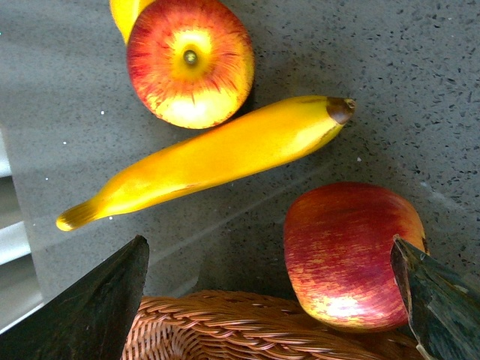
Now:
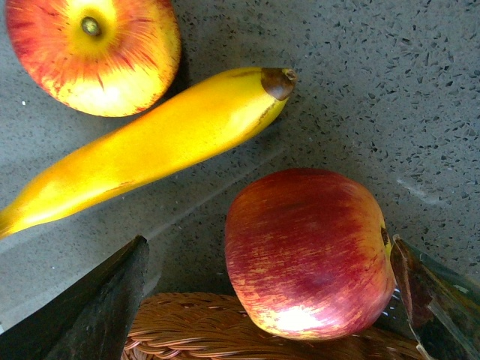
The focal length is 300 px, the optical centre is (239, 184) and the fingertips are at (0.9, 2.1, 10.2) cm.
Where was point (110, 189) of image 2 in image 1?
[177, 190]
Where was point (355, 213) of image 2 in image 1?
[402, 220]
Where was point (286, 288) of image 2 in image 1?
[339, 277]
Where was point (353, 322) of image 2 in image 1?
[395, 314]
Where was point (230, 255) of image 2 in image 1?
[290, 248]
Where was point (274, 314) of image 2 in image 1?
[326, 299]
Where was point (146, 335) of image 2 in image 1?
[204, 315]
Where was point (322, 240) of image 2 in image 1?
[372, 239]
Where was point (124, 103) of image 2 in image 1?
[207, 117]
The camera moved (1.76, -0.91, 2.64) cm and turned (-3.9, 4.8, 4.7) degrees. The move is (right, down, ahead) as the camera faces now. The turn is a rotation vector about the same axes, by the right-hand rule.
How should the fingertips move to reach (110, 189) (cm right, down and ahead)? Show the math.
Same point in image 1: (177, 190)
Lens distortion: small
Corrected for the turn = (177, 190) rotated by (3.9, -4.8, -4.7) degrees = (150, 176)
Parallax in x = 150 − 110 = 40 px
Pixels from centre = 150 − 239 = -89 px
Depth = (focal length × move right − pixels from centre × move ahead) / parallax = (300 × 1.76 − (-89) × 2.64) / 40 = (528 − (-234.96)) / 40 = 762.96 / 40 = 19.1 cm
Right of the camera = (x − centre x) × depth / focal length = (110 − 239) × 19.1 / 300 = -8.2 cm
Down from the camera = (y − centre y) × depth / focal length = (189 − 184) × 19.1 / 300 = 0.3 cm
Offset = (right, down, depth) − fingertips = (-8.2, 0.3, 19.1) − (0.9, 2.1, 10.2) = (-9.1, -1.8, 8.9) cm
Is that point where the fingertips would close? no
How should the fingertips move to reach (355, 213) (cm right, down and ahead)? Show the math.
Same point in image 1: (402, 220)
Lens distortion: small
Corrected for the turn = (402, 220) rotated by (3.9, -4.8, -4.7) degrees = (372, 187)
Parallax in y = 187 − 213 = -26 px
Pixels from centre = 187 − 184 = 3 px
Depth = (focal length × move down − pixels from centre × move ahead) / parallax = (300 × (-0.91) − 3 × 2.64) / (-26) = (-273 − 7.92) / (-26) = -280.92 / (-26) = 10.8 cm
Right of the camera = (x − centre x) × depth / focal length = (355 − 239) × 10.8 / 300 = 4.2 cm
Down from the camera = (y − centre y) × depth / focal length = (213 − 184) × 10.8 / 300 = 1.0 cm
Offset = (right, down, depth) − fingertips = (4.2, 1.0, 10.8) − (0.9, 2.1, 10.2) = (3.3, -1.1, 0.6) cm
Is that point where the fingertips would close? maybe
